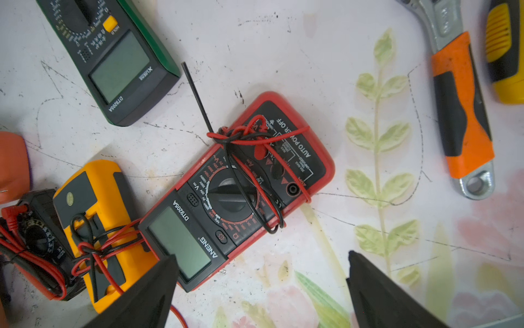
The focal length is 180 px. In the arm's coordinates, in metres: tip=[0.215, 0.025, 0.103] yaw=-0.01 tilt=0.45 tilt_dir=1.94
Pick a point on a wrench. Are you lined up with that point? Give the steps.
Wrench: at (461, 110)
Where the gripper would land: (272, 222)
Gap right in the picture ≈ 0.141 m
Gap up in the picture ≈ 0.085 m
Picture right, in the arm's axes = (cos(yaw), sin(yaw)) = (cos(-0.01), sin(-0.01)) = (1.000, -0.010)
Picture up, in the arm's axes = (-sin(yaw), cos(yaw)) = (0.010, 1.000)
Move = gap right × picture right + gap up × picture up = 0.141 × (1.000, -0.010) + 0.085 × (0.010, 1.000) = (0.142, 0.084) m
New position = tip + move = (0.215, 0.025) + (0.142, 0.084) = (0.357, 0.109) m
Length of the move = √(0.142² + 0.084²) = 0.165 m
Lined up (within 0.02 m)? 0.165 ≥ 0.02, so no
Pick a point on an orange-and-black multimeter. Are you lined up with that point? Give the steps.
Orange-and-black multimeter: at (93, 198)
Where the gripper would land: (272, 222)
Gap right in the picture ≈ -0.179 m
Gap up in the picture ≈ 0.010 m
Picture right, in the arm's axes = (cos(yaw), sin(yaw)) = (cos(-0.01), sin(-0.01)) = (1.000, -0.010)
Picture up, in the arm's axes = (-sin(yaw), cos(yaw)) = (0.010, 1.000)
Move = gap right × picture right + gap up × picture up = -0.179 × (1.000, -0.010) + 0.010 × (0.010, 1.000) = (-0.179, 0.012) m
New position = tip + move = (0.215, 0.025) + (-0.179, 0.012) = (0.036, 0.037) m
Length of the move = √((-0.179)² + 0.012²) = 0.179 m
Lined up (within 0.02 m)? 0.179 ≥ 0.02, so no
